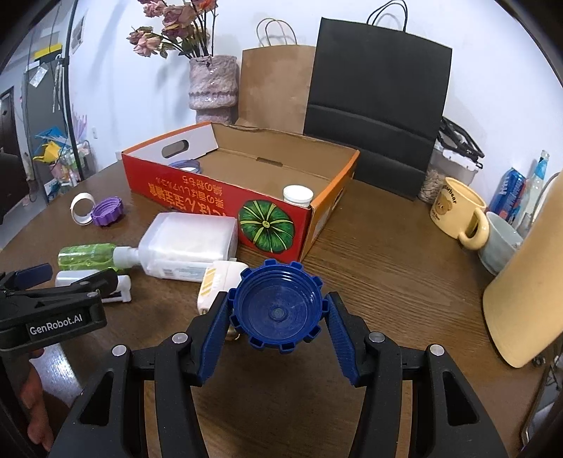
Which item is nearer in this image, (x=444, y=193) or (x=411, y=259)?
(x=411, y=259)

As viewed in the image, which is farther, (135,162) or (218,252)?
(135,162)

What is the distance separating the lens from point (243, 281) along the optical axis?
0.116 meters

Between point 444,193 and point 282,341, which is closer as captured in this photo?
point 282,341

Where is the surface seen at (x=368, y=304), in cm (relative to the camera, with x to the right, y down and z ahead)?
(8.3, 6.1, 18.2)

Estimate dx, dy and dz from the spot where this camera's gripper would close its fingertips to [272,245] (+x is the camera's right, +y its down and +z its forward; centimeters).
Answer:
(-0.7, -3.0, 7.6)

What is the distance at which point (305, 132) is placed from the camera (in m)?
0.391

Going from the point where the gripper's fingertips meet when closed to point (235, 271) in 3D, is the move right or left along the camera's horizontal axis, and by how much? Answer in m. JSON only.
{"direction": "left", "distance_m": 0.032}

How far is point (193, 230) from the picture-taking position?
18.0 centimetres

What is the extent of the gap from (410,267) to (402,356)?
19.2 cm

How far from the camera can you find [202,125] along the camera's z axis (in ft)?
1.291

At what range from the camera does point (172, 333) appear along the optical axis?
145 mm

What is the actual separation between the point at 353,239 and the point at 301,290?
0.158 meters

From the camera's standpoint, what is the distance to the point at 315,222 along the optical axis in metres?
0.191

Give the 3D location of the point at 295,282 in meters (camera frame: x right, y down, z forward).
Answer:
(0.010, 0.025, 0.121)

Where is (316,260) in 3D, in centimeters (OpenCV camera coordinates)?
(4.0, 2.2, 22.1)

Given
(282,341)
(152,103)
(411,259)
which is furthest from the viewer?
(152,103)

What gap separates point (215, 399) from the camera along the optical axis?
112 mm

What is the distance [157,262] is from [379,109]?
1.309 feet

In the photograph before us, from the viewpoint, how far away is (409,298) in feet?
0.616

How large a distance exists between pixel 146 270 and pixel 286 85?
442 mm

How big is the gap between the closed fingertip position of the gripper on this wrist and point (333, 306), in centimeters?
4.0

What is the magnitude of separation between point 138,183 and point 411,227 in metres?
0.428

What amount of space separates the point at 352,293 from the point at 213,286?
0.417 feet

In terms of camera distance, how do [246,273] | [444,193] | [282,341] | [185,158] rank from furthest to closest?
[185,158]
[444,193]
[246,273]
[282,341]

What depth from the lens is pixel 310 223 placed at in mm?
173

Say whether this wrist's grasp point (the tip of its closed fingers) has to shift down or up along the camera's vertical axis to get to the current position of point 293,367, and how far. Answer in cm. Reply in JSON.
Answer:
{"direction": "down", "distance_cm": 5.6}
